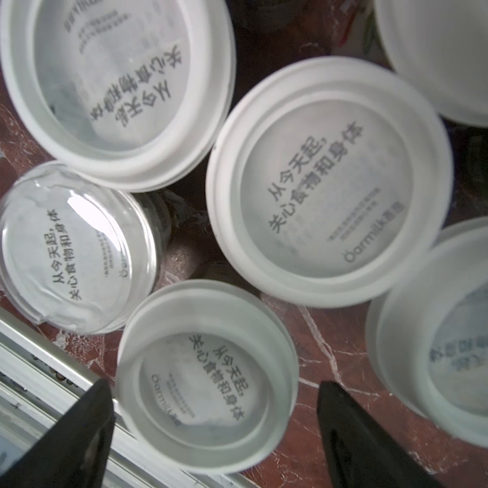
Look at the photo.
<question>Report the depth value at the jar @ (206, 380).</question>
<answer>approximately 10.1 cm</answer>
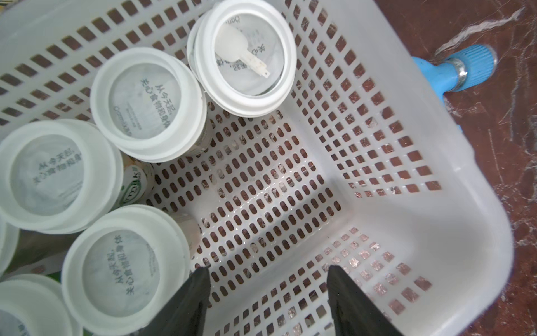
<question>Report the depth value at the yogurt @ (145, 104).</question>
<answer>approximately 13.1 cm</answer>
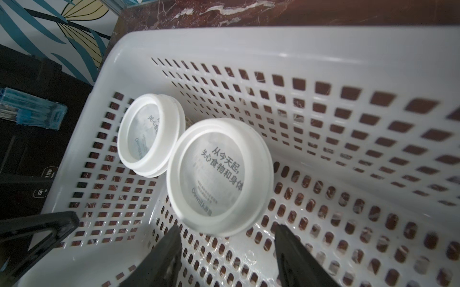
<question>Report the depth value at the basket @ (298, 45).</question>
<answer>approximately 6.7 cm</answer>
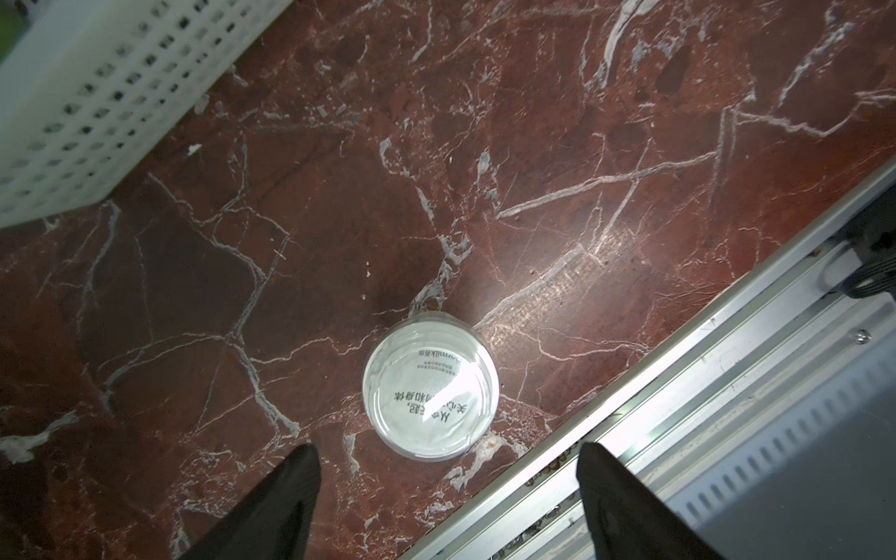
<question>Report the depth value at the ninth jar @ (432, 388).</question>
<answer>approximately 16.7 cm</answer>
